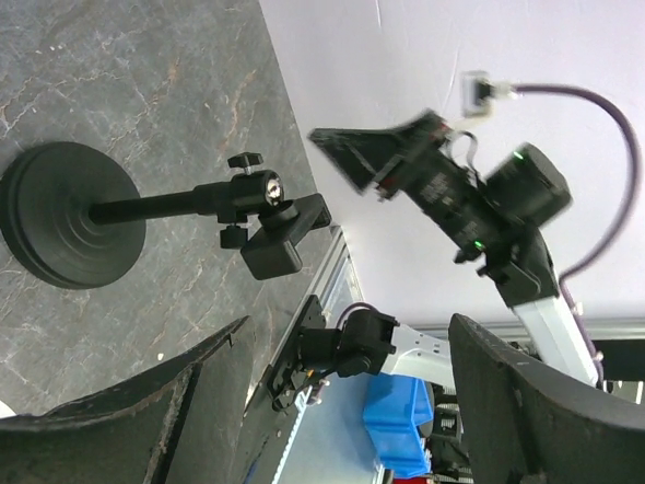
1. Is the stand @ (73, 212) positioned to the left or right of the gripper in this frame? Answer in a sentence.
Relative to the end effector, the stand @ (73, 212) falls on the left.
2. Looking down the gripper's axis, how far ahead of the tips is the stand @ (73, 212)? Use centimetres. Answer in a sentence.
In the pointing direction, the distance still to close between the jaws and the stand @ (73, 212) is 14.5 cm.
